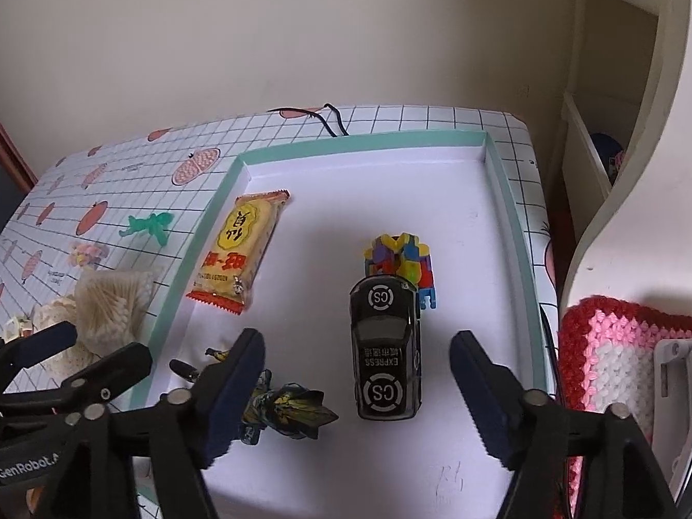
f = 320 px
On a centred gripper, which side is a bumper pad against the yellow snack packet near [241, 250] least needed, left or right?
Right.
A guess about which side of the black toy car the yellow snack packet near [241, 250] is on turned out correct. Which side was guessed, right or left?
Left.
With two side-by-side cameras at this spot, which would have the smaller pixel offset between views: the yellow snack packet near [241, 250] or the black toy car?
The yellow snack packet.
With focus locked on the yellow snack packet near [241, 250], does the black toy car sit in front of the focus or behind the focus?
In front of the focus.
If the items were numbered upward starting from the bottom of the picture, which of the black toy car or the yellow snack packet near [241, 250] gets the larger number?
The yellow snack packet.
